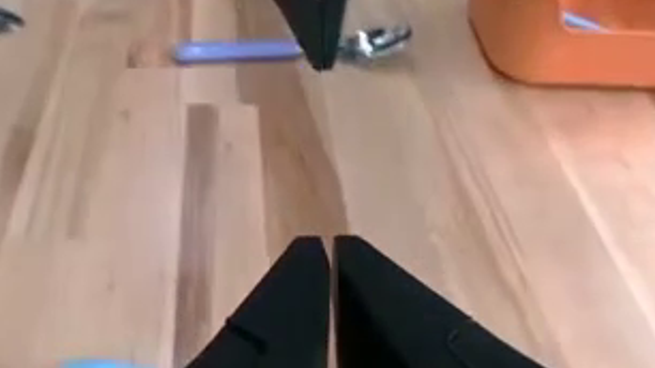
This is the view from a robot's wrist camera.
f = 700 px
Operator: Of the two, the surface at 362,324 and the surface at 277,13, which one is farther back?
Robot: The surface at 277,13 lies farther out.
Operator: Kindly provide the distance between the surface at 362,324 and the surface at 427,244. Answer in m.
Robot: Just about 0.287 m.
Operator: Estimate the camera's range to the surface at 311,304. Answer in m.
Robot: Approximately 0.080 m.
